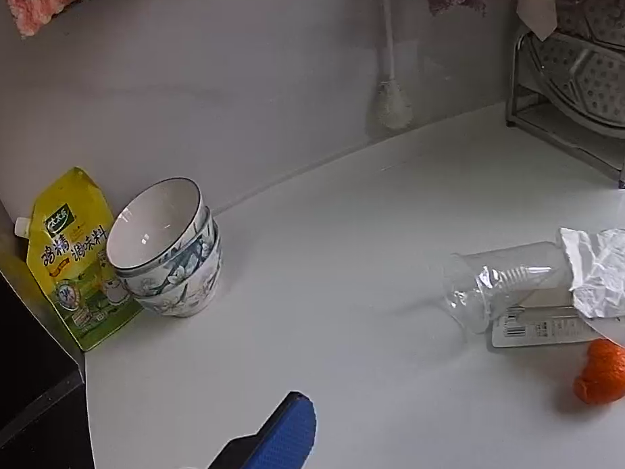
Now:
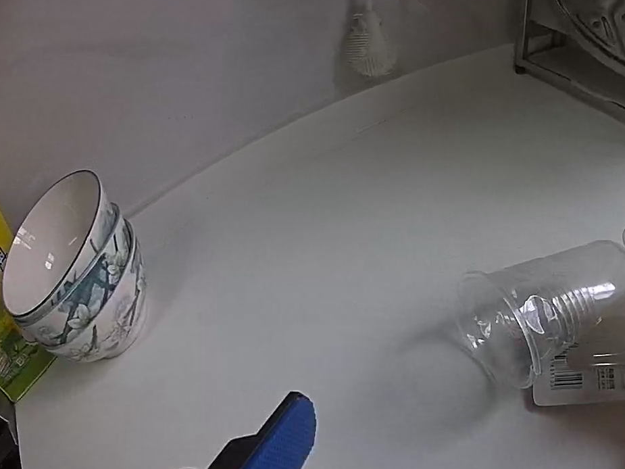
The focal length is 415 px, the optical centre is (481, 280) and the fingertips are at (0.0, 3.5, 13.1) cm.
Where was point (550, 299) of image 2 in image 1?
[498, 272]
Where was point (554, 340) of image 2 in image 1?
[506, 303]
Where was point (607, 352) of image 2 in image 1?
[543, 313]
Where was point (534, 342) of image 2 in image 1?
[488, 302]
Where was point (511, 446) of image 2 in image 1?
[473, 376]
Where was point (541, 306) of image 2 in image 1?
[492, 275]
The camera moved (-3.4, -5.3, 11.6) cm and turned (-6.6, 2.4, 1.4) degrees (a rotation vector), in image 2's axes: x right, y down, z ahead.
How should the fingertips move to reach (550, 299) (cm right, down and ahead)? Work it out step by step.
Match in image 1: (498, 272)
Lens distortion: small
With the camera's turn undone = (498, 272) rotated by (6.6, -2.4, -1.4) degrees = (480, 224)
Parallax in y = 224 − 299 = -75 px
Pixels from centre = 224 − 280 = -56 px
Depth = (focal length × move down − pixels from centre × move ahead) / parallax = (415 × (-5.3) − (-56) × 11.6) / (-75) = (-2199.5 − (-649.6)) / (-75) = -1549.9 / (-75) = 20.7 cm
Right of the camera = (x − centre x) × depth / focal length = (550 − 481) × 20.7 / 415 = 3.4 cm
Down from the camera = (y − centre y) × depth / focal length = (299 − 280) × 20.7 / 415 = 0.9 cm
Offset = (right, down, depth) − fingertips = (3.4, 0.9, 20.7) − (0.0, 3.5, 13.1) = (3.4, -2.6, 7.6) cm
Between the fingers? no
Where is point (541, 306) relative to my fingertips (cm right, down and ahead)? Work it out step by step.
Match in image 1: (492, 275)
Lens distortion: small
With the camera's turn undone = (492, 275) rotated by (6.6, -2.4, -1.4) degrees = (474, 227)
Parallax in y = 227 − 306 = -79 px
Pixels from centre = 227 − 280 = -53 px
Depth = (focal length × move down − pixels from centre × move ahead) / parallax = (415 × (-5.3) − (-53) × 11.6) / (-79) = (-2199.5 − (-614.8)) / (-79) = -1584.7 / (-79) = 20.1 cm
Right of the camera = (x − centre x) × depth / focal length = (541 − 481) × 20.1 / 415 = 2.9 cm
Down from the camera = (y − centre y) × depth / focal length = (306 − 280) × 20.1 / 415 = 1.3 cm
Offset = (right, down, depth) − fingertips = (2.9, 1.3, 20.1) − (0.0, 3.5, 13.1) = (2.9, -2.2, 7.0) cm
Between the fingers? no
